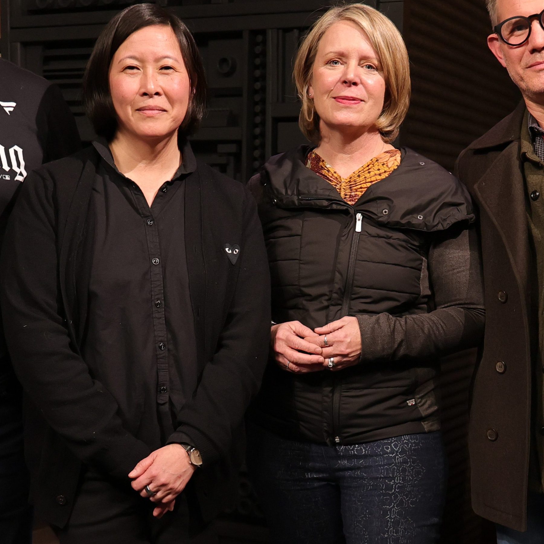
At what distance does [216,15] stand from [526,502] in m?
1.87

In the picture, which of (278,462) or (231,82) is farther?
(231,82)

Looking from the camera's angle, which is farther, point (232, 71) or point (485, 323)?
point (232, 71)

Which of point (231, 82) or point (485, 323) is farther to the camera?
point (231, 82)

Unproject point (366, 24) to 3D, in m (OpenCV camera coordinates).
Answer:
(0.20, -0.52, 2.10)

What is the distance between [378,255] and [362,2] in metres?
1.19

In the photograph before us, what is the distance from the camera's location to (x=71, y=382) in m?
1.85

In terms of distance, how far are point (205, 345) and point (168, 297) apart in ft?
0.41

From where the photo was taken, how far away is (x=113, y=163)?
1.99 meters

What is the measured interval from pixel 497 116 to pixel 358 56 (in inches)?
75.2

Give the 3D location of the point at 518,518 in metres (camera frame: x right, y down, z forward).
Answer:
(0.50, 0.50, 1.98)

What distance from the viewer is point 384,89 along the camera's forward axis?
2135 mm

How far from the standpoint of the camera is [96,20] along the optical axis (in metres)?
3.35

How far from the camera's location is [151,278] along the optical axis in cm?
191

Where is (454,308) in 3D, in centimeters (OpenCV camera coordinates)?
(39, 8, 207)

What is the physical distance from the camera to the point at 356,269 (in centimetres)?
204

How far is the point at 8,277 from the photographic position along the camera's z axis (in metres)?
1.91

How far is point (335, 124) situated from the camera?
6.92 ft

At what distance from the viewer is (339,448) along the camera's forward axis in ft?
6.71

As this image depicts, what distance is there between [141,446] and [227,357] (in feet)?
0.80

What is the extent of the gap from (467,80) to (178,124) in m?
1.81
